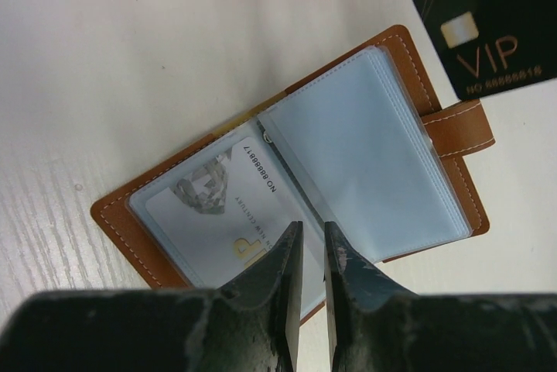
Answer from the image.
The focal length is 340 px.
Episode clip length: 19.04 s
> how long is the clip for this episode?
19.04 s
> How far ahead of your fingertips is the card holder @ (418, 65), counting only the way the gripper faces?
Roughly 0.039 m.
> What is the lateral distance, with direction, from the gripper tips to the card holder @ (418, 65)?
0.041 m right to line up with the card holder @ (418, 65).
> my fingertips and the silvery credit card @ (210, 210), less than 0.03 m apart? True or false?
false
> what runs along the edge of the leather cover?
light dashed stitching
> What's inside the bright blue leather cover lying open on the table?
The leather cover is brown, not blue, and it holds clear plastic sleeves with a pale card in one.
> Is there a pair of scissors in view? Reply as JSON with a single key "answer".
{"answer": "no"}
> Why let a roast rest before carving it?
Resting lets the juices settle back into the meat so less runs out when you cut it.
